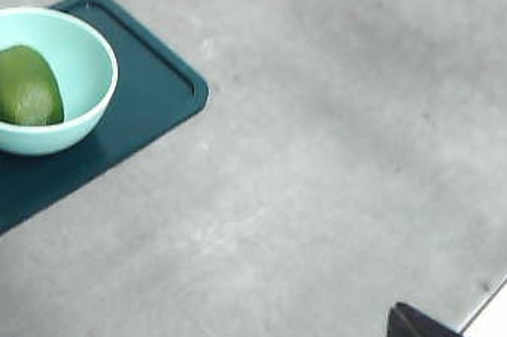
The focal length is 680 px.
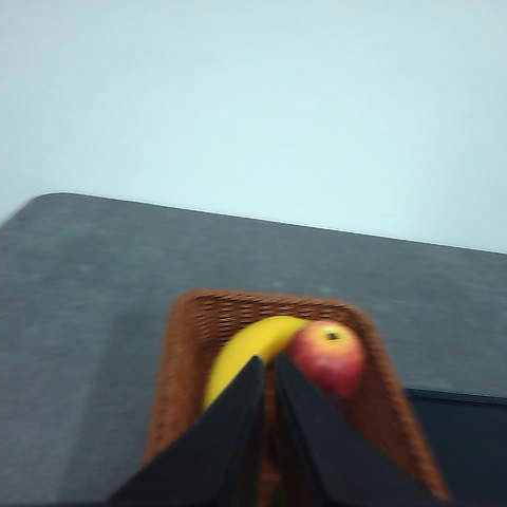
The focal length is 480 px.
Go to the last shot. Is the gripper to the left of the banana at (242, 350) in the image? no
